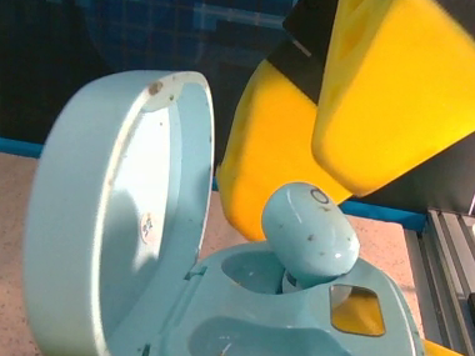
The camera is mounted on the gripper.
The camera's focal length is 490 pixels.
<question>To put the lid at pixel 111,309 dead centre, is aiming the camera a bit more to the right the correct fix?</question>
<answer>No</answer>
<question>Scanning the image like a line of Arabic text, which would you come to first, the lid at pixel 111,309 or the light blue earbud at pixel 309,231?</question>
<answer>The light blue earbud</answer>
